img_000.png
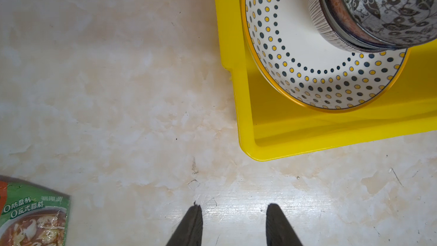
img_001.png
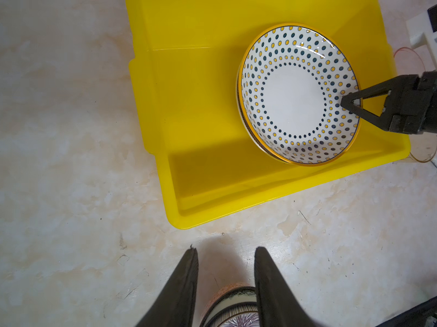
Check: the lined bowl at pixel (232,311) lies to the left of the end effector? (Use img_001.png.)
No
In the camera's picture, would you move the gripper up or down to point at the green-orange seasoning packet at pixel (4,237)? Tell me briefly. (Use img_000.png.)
The gripper should go down.
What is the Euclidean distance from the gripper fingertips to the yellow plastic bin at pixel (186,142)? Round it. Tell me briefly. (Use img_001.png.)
Looks like 21 centimetres.
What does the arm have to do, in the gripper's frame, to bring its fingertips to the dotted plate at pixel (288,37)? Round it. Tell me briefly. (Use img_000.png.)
7 centimetres to the right, 5 centimetres up and 18 centimetres forward, gripper frame.
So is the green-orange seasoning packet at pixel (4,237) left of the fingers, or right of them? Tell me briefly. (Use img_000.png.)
Confirmed: left.
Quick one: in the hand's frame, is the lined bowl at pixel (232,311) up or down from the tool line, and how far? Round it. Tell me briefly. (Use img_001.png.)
Nudge it 15 centimetres down.
